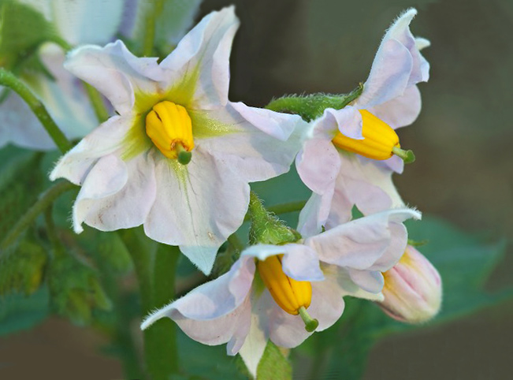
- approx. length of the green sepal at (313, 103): 0.011 m.
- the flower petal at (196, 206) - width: 0.012 m.
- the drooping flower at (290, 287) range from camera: 0.130 m.
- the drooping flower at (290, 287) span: 0.032 m.
